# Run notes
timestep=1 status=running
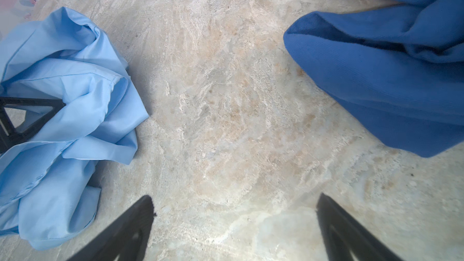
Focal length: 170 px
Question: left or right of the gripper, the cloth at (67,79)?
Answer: left

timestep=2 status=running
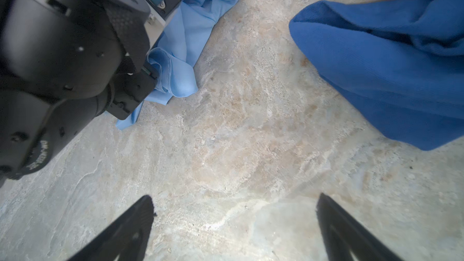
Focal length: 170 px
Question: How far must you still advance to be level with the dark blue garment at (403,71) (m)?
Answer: about 0.08 metres

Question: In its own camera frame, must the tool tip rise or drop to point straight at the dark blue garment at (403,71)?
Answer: up

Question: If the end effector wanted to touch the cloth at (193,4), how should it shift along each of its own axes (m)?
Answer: left: 0.06 metres; up: 0.10 metres; forward: 0.24 metres

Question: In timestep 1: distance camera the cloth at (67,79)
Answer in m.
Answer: about 0.25 metres

